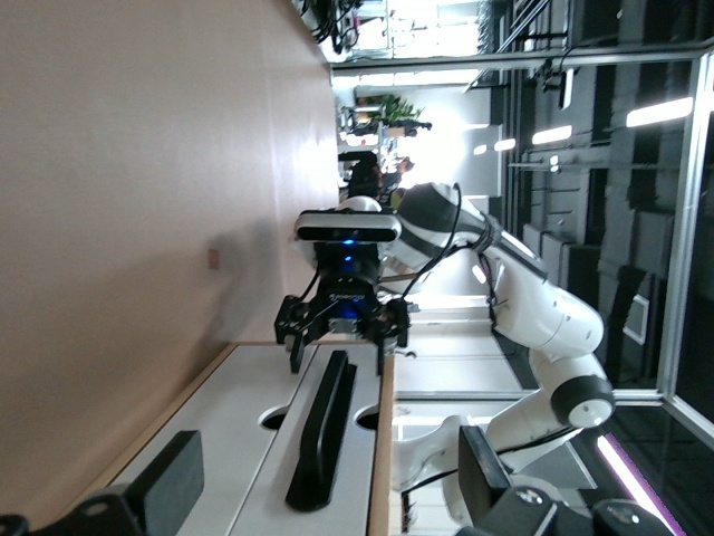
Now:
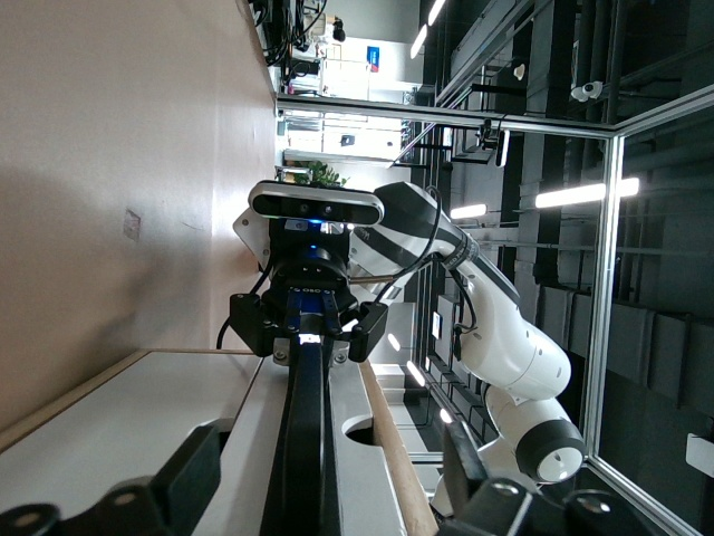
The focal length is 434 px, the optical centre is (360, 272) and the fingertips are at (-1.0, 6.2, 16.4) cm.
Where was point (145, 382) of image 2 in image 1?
[236, 372]
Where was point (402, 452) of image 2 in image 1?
[388, 435]
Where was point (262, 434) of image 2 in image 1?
[306, 416]
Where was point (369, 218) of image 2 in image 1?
[389, 237]
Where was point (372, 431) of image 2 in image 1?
[378, 415]
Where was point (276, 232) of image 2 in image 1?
[319, 247]
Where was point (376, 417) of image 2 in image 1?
[381, 405]
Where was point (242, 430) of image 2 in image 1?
[295, 412]
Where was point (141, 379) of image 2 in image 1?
[233, 369]
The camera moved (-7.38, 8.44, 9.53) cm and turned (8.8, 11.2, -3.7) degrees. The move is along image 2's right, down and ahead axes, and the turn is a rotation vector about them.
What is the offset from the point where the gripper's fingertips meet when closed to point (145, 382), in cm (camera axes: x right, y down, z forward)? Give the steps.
Same point in image 1: (236, 372)
Lens distortion: small
Corrected for the turn = (236, 372) rotated by (-8.8, -11.2, 3.7) degrees = (118, 445)
Shift in y = 445 - 382 = 63 px
Pixels from centre = 445 - 272 = 173 px
Depth = (focal length * move down - pixels from centre * move ahead) / shift = (434 * 8.44 - 173 * 9.53) / 63 = (3662.96 - 1648.69) / 63 = 2014.27 / 63 = 32.0 cm
Right of the camera: about -16.1 cm
Down from the camera: about 8.1 cm
From the fingertips = (right, down, depth) - fingertips = (-16.1, 8.1, 32.0) - (-1.0, 6.2, 16.4) = (-15.1, 1.9, 15.6) cm
If I closed now, would that point be between the fingertips? no
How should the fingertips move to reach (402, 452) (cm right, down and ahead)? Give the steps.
Same point in image 1: (388, 435)
Lens distortion: small
Corrected for the turn = (388, 435) rotated by (-8.8, -11.2, 3.7) degrees = (288, 517)
Shift in x = 288 - 402 = -114 px
Pixels from centre = 288 - 360 = -72 px
Depth = (focal length * move right - pixels from centre * move ahead) / shift = (434 * (-7.38) - (-72) * 9.53) / (-114) = (-3202.92 - (-686.16)) / (-114) = -2516.76 / (-114) = 22.1 cm
Right of the camera = (x - centre x) * depth / focal length = (402 - 360) * 22.1 / 434 = 2.1 cm
Down from the camera = (y - centre y) * depth / focal length = (452 - 272) * 22.1 / 434 = 9.2 cm
From the fingertips = (right, down, depth) - fingertips = (2.1, 9.2, 22.1) - (-1.0, 6.2, 16.4) = (3.1, 3.0, 5.7) cm
If I closed now, would that point be between the fingertips? no
